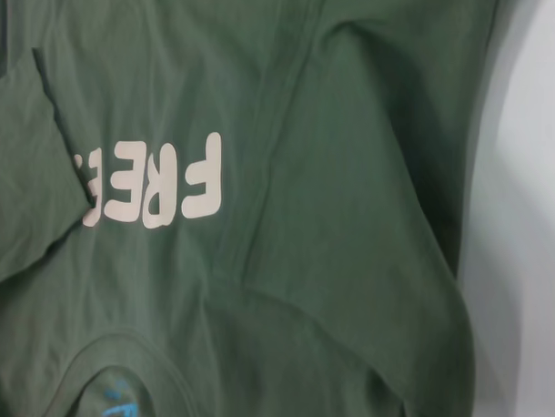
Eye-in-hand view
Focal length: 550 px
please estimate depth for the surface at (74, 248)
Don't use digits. forty centimetres
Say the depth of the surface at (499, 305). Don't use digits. twenty-one centimetres
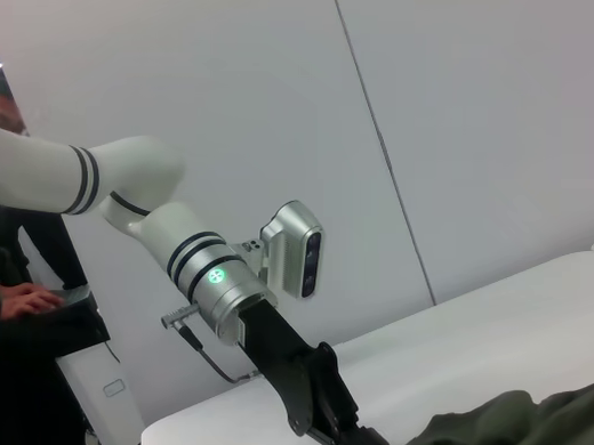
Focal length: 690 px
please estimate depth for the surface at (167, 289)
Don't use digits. eighty-five centimetres
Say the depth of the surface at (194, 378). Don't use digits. eighty-six centimetres
